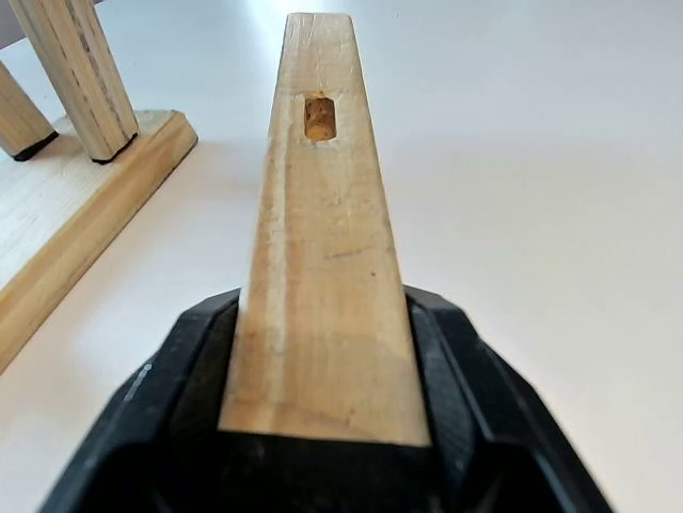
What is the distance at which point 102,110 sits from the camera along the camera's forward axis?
184 millimetres

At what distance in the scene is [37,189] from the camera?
0.191m

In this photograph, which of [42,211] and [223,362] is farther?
[42,211]

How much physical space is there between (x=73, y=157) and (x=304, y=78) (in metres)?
0.170

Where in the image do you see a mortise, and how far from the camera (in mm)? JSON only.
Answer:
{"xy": [319, 115], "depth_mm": 126}

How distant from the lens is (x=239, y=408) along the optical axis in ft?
0.216

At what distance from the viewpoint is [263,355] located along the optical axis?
0.234 ft

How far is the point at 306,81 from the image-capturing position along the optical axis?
137 mm

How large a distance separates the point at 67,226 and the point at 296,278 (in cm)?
15.3

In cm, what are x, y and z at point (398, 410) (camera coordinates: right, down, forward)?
(1.2, 2.7, 6.5)

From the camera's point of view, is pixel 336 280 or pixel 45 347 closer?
pixel 336 280

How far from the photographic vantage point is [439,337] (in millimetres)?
64

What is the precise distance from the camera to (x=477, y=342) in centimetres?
6.3

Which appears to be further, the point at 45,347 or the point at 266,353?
the point at 45,347

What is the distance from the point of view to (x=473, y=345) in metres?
0.062

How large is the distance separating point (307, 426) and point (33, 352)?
0.162 meters

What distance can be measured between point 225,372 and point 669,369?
0.477 ft

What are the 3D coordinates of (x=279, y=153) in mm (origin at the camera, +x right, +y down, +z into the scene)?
(-20, -42, 112)
